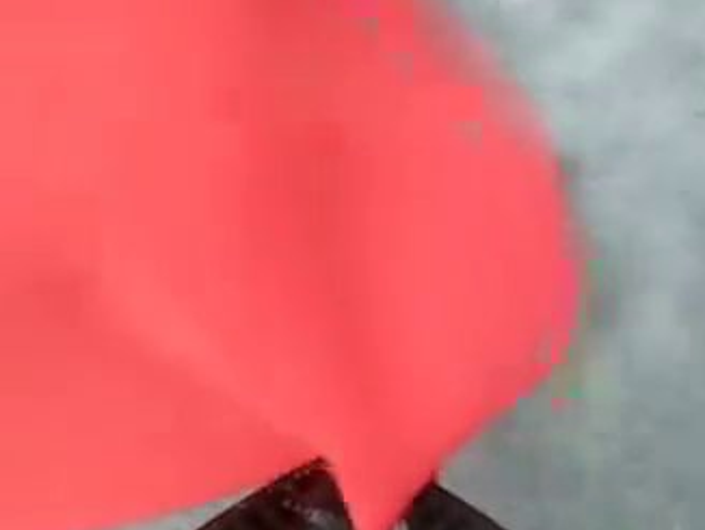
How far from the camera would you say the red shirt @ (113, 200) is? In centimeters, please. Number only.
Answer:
14.2
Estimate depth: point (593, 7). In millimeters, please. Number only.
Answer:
158
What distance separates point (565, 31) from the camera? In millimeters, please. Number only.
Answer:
158
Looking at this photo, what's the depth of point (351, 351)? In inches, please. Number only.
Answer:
5.7
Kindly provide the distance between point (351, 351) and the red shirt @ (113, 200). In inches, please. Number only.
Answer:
1.6
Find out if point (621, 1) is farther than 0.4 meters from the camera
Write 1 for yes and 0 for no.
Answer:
0
